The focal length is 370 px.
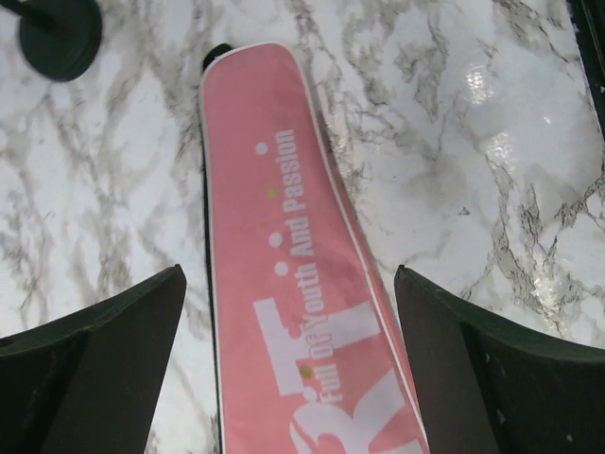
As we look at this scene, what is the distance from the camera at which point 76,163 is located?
1.365 ft

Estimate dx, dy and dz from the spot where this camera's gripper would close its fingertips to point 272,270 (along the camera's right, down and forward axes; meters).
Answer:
(-0.021, 0.014, 0.160)

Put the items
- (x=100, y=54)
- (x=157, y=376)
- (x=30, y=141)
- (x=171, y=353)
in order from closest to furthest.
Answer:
1. (x=157, y=376)
2. (x=171, y=353)
3. (x=100, y=54)
4. (x=30, y=141)

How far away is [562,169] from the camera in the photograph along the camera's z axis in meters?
0.285

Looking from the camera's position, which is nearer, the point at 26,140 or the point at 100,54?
the point at 100,54

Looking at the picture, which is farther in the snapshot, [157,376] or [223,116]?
[223,116]

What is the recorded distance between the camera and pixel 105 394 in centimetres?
9.2

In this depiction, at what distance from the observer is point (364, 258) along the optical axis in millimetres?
308

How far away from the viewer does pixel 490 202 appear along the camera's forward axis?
11.78 inches

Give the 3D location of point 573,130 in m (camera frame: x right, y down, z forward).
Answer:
(0.208, -0.078, 0.283)

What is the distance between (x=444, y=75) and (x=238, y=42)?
0.647 ft

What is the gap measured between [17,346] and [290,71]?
0.293 m

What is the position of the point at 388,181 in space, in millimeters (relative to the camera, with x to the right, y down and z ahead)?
(73, -44, 321)

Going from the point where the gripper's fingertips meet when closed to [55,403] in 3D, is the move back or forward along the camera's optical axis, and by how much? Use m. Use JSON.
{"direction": "back", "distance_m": 0.076}

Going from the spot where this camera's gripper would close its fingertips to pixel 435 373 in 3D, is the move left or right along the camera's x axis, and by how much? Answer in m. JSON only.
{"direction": "right", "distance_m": 0.044}

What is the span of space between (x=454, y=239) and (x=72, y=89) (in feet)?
1.438

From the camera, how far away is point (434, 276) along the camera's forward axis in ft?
1.022

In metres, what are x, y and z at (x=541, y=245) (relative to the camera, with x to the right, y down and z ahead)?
(0.186, 0.011, 0.289)

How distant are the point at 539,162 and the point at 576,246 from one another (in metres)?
0.071

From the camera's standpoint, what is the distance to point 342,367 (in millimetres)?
299

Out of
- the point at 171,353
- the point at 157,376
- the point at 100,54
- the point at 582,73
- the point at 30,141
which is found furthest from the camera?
the point at 30,141

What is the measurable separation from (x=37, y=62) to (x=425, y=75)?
41.8cm

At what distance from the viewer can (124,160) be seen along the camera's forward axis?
0.398 meters

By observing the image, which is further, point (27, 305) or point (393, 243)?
point (27, 305)

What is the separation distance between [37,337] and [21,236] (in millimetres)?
457

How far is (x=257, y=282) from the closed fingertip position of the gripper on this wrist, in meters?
0.171

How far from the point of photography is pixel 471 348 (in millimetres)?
83
